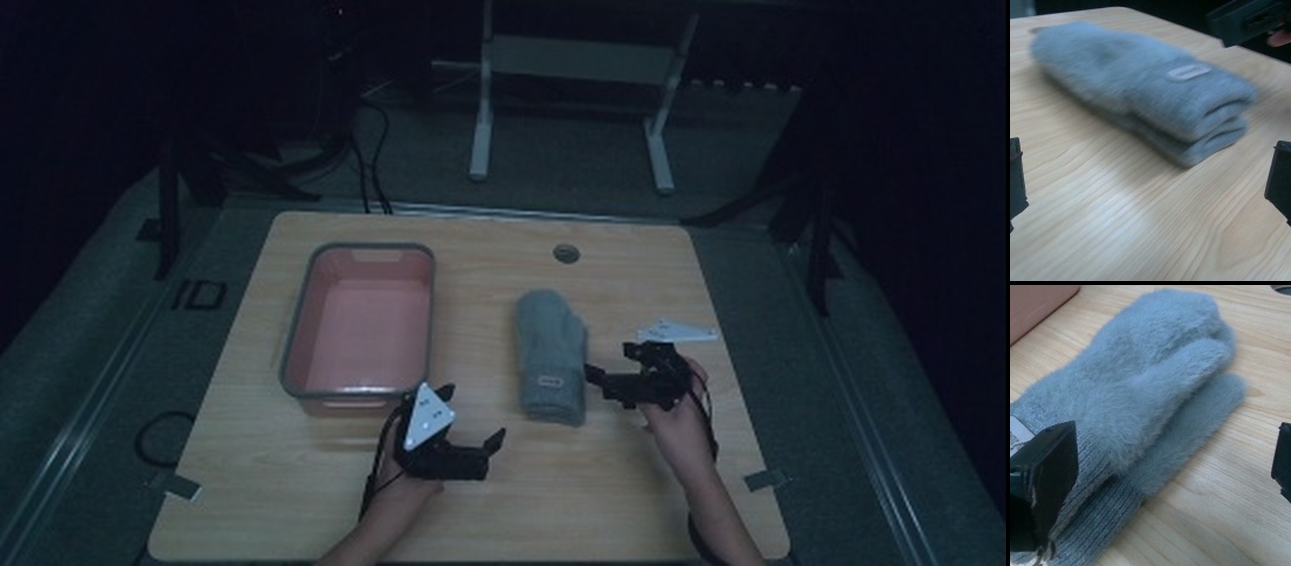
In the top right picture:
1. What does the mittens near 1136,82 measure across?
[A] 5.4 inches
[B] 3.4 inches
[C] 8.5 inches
[B] 3.4 inches
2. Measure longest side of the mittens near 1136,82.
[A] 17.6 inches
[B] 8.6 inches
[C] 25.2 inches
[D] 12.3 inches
[B] 8.6 inches
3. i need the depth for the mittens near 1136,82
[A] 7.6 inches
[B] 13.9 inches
[A] 7.6 inches
